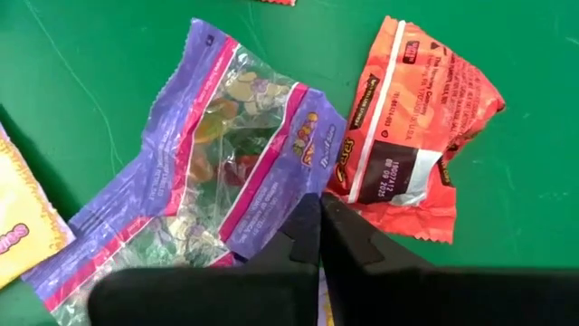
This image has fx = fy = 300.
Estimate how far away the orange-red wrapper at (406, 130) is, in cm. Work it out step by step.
Physical size ≈ 4.2 cm
Endpoints: (351, 109), (460, 151)
Apparent size = √((460 - 351)² + (151 - 109)²) = 117 px
Depth = focal length × physical size / apparent size = 300 × 4.2 / 117 = 10.8 cm
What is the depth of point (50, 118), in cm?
12.4
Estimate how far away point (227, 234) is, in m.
0.116
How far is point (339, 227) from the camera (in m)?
0.077
